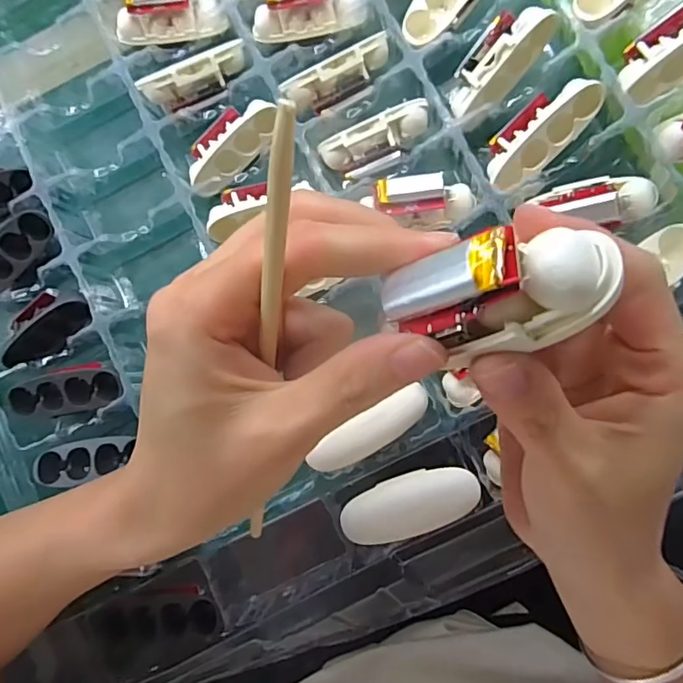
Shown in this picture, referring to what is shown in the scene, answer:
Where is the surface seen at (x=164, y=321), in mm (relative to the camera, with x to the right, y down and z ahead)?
(-45, -5, 138)

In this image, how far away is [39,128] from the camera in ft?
1.109

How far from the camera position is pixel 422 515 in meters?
0.259

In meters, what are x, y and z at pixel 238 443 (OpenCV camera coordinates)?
(-0.027, 0.027, 0.141)

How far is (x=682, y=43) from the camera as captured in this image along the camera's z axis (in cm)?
23.7

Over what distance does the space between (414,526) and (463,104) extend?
215 millimetres

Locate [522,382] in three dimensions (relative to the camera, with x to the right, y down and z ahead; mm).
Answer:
(45, 10, 132)

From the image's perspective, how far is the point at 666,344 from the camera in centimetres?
14.3

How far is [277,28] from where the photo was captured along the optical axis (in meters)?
0.302

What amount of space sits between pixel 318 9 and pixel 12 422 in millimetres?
285

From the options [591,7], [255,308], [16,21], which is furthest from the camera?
[16,21]

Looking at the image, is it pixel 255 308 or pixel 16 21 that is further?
pixel 16 21

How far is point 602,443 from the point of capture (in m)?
0.151

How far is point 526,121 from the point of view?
0.864 ft

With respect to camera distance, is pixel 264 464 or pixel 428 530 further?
pixel 428 530

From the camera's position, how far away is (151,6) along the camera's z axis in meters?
0.306

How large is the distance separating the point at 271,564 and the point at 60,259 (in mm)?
204

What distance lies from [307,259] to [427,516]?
0.171 metres

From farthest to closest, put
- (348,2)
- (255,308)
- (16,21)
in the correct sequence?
(16,21)
(348,2)
(255,308)

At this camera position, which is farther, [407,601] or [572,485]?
[407,601]

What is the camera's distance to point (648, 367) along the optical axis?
0.482 feet

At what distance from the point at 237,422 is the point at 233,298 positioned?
0.033 meters

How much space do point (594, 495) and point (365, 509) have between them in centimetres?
13.2
